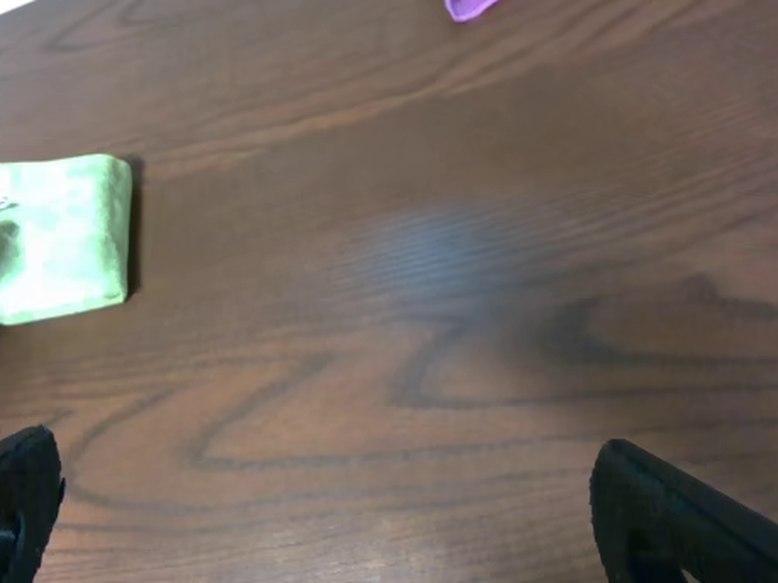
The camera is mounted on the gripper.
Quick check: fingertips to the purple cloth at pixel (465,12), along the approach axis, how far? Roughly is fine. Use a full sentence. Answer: Counting only the direction the gripper points, the purple cloth at pixel (465,12) is ahead of the jaw tips by 16 inches.
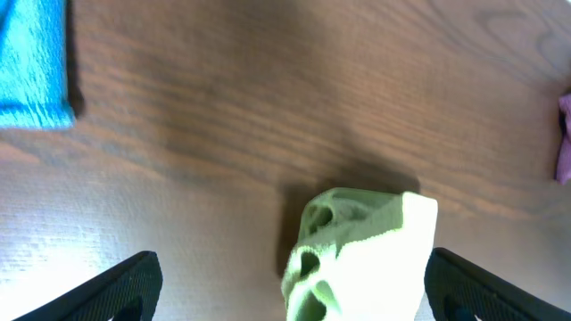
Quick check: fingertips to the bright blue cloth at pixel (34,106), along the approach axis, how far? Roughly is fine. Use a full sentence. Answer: Counting only the direction the gripper points, the bright blue cloth at pixel (34,106) is ahead of the jaw tips by 3 inches.
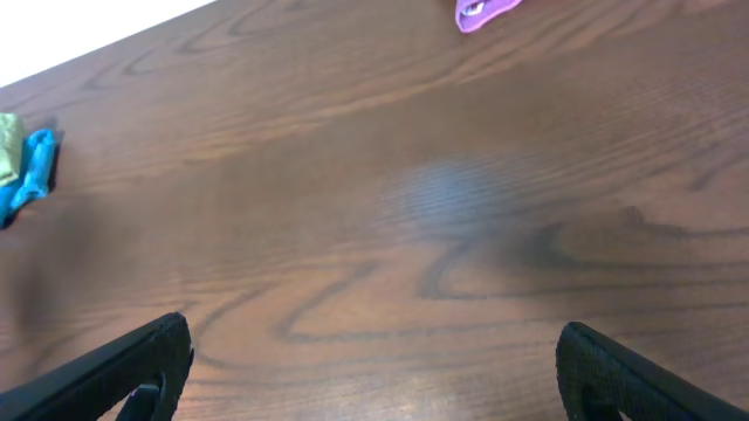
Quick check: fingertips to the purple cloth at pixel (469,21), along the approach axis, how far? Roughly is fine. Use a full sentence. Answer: Counting only the direction the gripper points, the purple cloth at pixel (469,21) is ahead of the jaw tips by 16 inches.
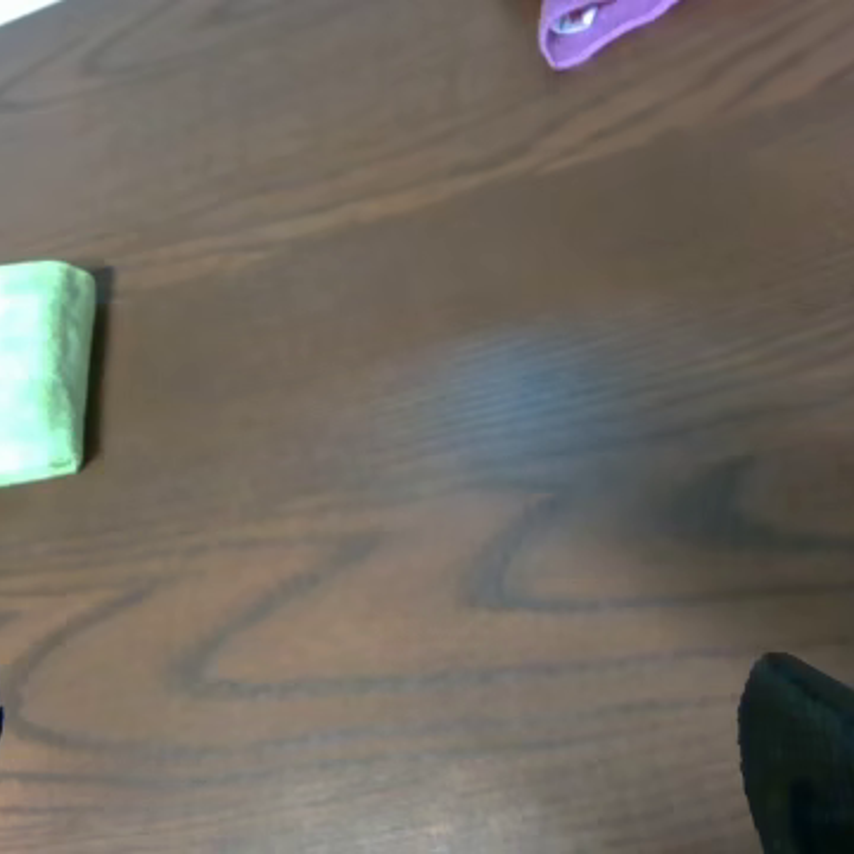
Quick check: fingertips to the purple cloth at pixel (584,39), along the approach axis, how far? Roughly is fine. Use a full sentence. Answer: Counting only the direction the gripper points, the purple cloth at pixel (584,39) is ahead of the jaw tips by 16 inches.
